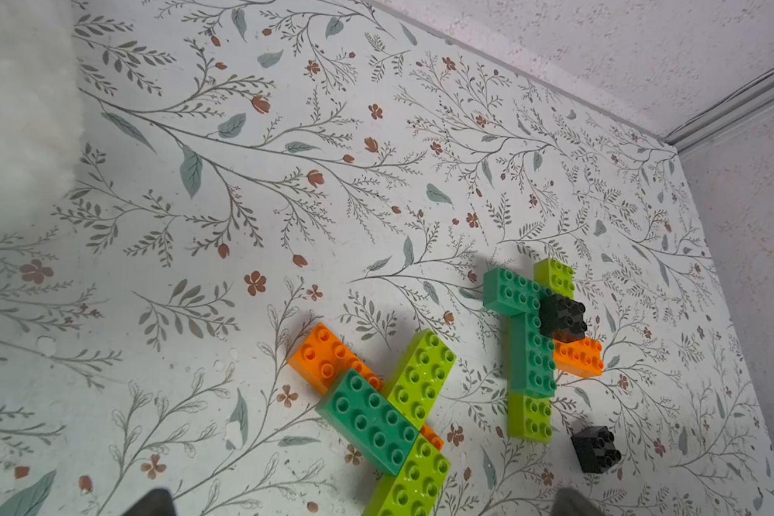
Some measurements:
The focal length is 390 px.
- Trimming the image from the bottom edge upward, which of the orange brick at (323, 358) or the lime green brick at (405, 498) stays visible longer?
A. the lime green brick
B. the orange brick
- B
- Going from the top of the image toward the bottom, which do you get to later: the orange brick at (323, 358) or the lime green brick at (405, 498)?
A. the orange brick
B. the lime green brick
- B
